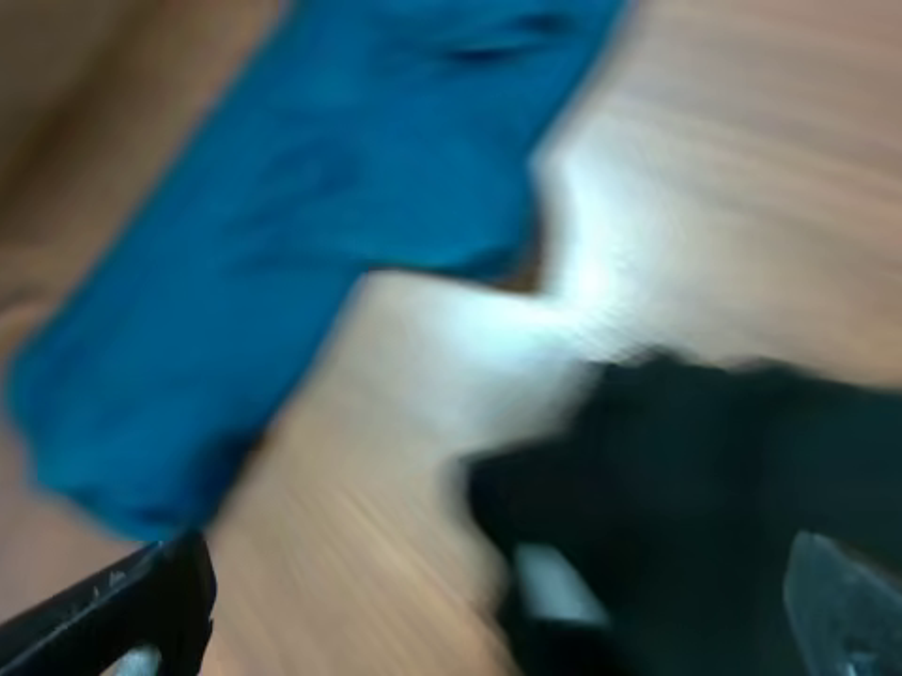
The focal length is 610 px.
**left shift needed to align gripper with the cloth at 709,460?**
no

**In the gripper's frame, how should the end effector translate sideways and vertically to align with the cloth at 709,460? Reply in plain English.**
The alignment correction needed for the cloth at 709,460 in the tool frame is 3.4 in to the right and 3.5 in down.

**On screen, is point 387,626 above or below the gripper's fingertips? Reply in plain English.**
In the camera image, point 387,626 is below the gripper's fingertips.

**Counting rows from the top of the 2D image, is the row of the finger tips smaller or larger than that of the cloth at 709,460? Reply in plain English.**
The row number is larger for the finger tips.

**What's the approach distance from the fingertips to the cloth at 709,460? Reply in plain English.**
In the pointing direction, the distance still to close between the jaws and the cloth at 709,460 is 5.9 in.

